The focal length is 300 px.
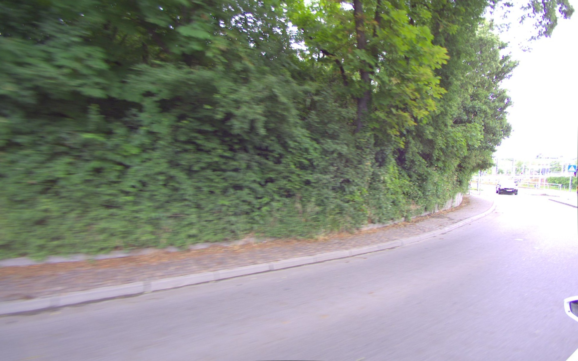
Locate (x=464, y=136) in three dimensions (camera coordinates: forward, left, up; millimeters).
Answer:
(13469, -7878, 2027)

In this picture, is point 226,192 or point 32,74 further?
point 226,192

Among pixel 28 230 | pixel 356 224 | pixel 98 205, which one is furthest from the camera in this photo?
pixel 356 224

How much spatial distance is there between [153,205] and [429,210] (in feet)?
38.2

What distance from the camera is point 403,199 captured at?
10.8 m

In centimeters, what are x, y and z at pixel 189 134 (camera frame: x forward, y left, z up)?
(566, 194, 88)

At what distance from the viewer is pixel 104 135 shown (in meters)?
5.23

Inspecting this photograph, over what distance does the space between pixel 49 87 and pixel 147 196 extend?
210 cm

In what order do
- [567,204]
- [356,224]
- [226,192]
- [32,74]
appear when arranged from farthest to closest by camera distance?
[567,204] → [356,224] → [226,192] → [32,74]

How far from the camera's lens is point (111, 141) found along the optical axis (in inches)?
204

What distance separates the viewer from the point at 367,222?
337 inches

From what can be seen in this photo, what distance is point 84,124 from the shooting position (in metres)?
4.99

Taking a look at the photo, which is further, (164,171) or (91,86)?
(164,171)

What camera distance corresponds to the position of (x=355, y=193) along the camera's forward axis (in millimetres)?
8449

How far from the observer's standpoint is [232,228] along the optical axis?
6087 millimetres

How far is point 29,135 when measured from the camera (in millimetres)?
4642

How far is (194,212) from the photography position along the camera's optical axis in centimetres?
596

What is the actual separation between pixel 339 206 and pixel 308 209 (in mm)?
1017

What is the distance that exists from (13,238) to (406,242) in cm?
775

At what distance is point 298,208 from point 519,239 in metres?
6.24

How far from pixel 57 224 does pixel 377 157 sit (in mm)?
8194

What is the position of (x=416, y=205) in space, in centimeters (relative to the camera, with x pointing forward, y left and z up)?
(1144, -483, -83)

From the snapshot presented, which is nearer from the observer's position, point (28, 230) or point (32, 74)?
point (32, 74)
